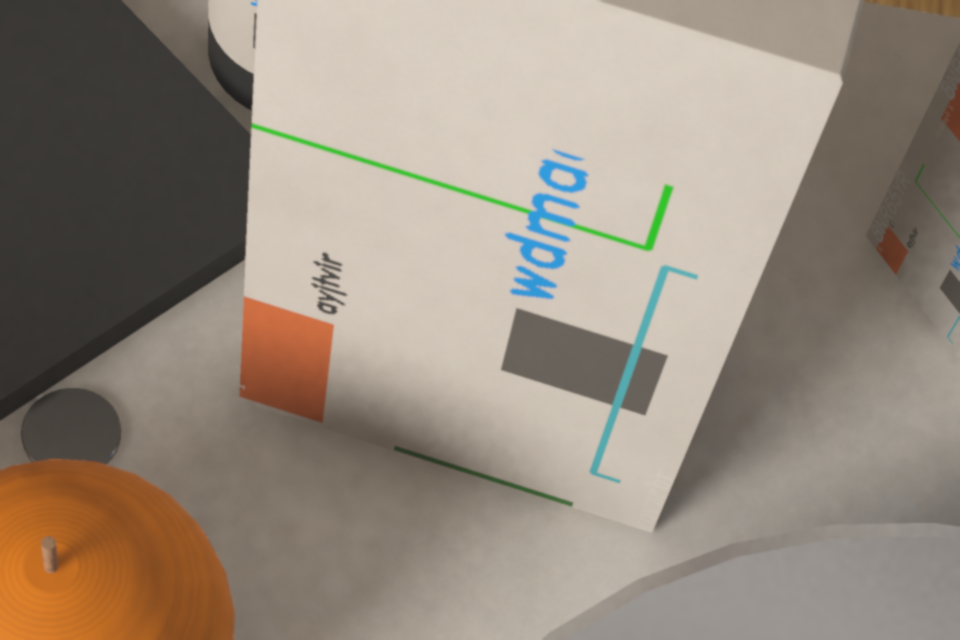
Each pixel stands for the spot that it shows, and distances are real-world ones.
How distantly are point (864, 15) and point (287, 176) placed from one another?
21.3cm

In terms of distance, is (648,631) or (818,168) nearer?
(648,631)

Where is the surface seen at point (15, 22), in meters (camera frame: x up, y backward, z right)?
(0.070, -0.524, -0.110)

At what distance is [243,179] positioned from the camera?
0.509m

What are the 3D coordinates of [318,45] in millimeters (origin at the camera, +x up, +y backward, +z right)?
(46, -375, -27)

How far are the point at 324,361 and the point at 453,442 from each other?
3.5 centimetres

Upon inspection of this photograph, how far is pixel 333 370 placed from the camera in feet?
1.526

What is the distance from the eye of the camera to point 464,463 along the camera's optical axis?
0.482m

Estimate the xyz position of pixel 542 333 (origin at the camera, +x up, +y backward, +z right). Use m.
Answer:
(-0.003, -0.429, 0.012)

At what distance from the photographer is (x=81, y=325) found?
1.590 feet

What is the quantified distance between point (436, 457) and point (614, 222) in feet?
0.355

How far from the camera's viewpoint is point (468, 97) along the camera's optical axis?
37.5cm

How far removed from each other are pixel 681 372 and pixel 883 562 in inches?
2.32

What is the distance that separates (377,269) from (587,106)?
0.075m

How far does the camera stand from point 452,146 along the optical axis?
1.271ft

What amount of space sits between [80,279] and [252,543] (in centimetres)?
7.2

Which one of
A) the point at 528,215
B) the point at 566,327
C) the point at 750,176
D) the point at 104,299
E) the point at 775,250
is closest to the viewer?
the point at 750,176

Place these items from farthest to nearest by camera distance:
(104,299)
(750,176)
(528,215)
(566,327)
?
1. (104,299)
2. (566,327)
3. (528,215)
4. (750,176)

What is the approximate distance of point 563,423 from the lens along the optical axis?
456 millimetres

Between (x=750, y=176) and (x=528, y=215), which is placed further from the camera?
(x=528, y=215)

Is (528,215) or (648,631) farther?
(648,631)

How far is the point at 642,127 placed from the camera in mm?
368

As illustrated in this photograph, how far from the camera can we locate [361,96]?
383mm
